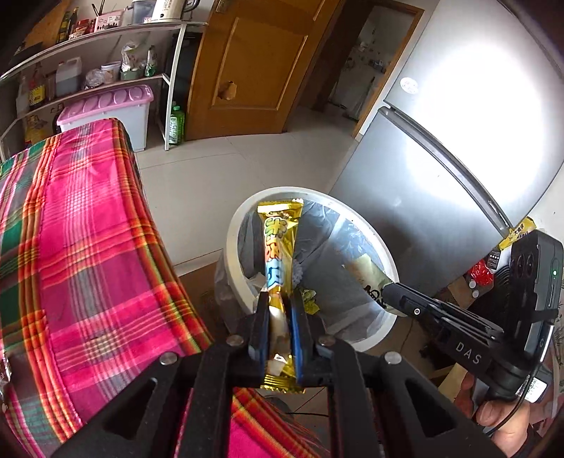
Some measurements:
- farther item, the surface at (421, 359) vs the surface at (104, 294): the surface at (421, 359)
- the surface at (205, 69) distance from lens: 81.2 cm
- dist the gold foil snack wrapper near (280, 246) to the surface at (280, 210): 3.6 cm
